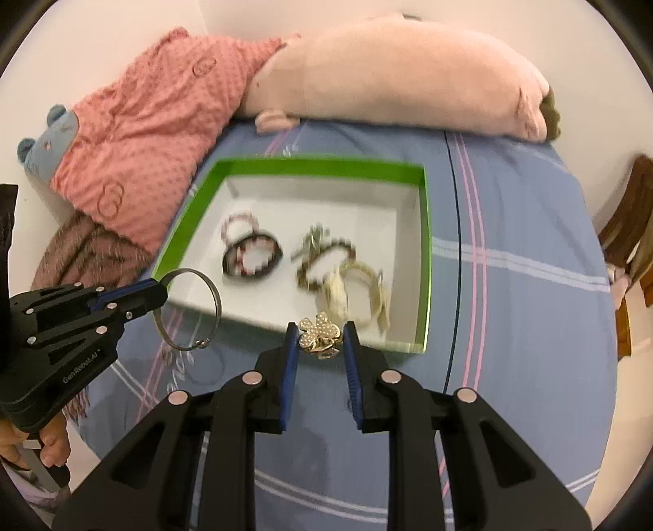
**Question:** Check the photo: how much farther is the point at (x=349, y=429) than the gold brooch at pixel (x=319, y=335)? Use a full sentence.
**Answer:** Along the optical axis, the point at (x=349, y=429) is offset behind the gold brooch at pixel (x=319, y=335) by 4 in.

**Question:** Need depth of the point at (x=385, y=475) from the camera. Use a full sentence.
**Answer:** From the lens, the point at (x=385, y=475) is about 7 in away.

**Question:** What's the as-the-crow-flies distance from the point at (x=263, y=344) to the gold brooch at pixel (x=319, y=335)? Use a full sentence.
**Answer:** Between the point at (x=263, y=344) and the gold brooch at pixel (x=319, y=335), the distance is 6 in.

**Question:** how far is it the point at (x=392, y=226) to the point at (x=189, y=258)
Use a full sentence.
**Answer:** Measured in 3D, the distance from the point at (x=392, y=226) to the point at (x=189, y=258) is 10 in.

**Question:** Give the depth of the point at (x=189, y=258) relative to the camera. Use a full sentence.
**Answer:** The camera sees the point at (x=189, y=258) at a depth of 12 in.

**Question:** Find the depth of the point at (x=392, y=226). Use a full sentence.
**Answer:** Relative to the camera, the point at (x=392, y=226) sits at a depth of 12 in.

